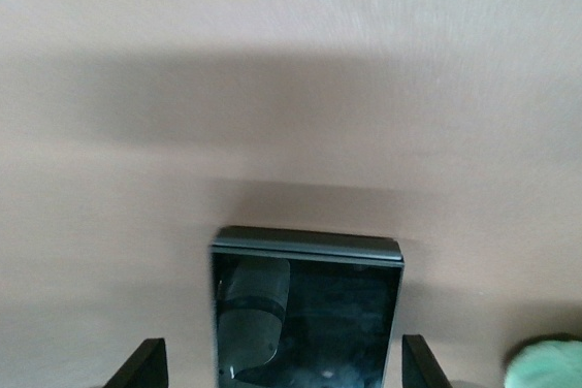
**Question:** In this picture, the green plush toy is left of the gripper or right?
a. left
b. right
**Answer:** b

